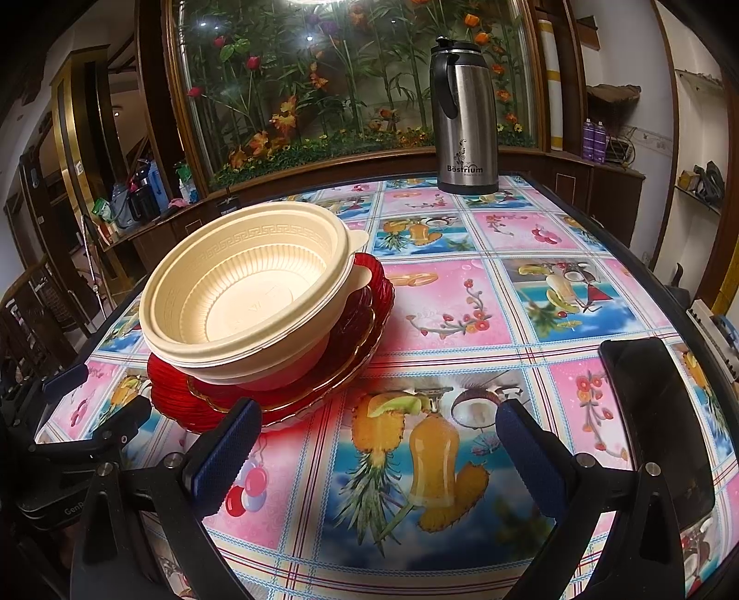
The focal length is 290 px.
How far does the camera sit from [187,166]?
1.14m

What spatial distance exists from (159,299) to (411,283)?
8.77 inches

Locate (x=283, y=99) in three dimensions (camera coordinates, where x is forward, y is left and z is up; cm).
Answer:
(101.2, 45.3, 105.2)

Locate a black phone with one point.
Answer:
(656, 425)

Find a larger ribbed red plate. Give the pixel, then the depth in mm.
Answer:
[185,397], 159 mm

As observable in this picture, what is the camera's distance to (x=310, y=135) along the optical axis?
116.8 cm

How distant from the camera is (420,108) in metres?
1.07

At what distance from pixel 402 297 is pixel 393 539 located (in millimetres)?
202

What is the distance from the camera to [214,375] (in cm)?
12.6

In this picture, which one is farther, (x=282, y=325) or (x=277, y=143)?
(x=277, y=143)

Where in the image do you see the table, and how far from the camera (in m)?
(462,300), 0.247 m

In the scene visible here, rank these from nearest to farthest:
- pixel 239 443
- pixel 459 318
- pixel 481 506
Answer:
1. pixel 239 443
2. pixel 481 506
3. pixel 459 318

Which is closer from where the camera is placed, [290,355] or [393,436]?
[290,355]

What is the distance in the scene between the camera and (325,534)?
11.6cm

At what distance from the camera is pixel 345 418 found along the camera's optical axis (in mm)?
174

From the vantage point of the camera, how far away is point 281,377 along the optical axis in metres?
0.15

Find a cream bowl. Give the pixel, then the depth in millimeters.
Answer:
(250, 286), 209 millimeters

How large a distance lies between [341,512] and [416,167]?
132.4 cm

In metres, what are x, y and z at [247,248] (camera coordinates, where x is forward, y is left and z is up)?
(0.213, 0.108, 0.057)

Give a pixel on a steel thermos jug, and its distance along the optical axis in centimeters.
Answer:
(464, 120), 39.3 centimeters

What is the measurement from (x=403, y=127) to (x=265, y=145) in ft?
2.25

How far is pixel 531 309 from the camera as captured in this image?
0.736 feet
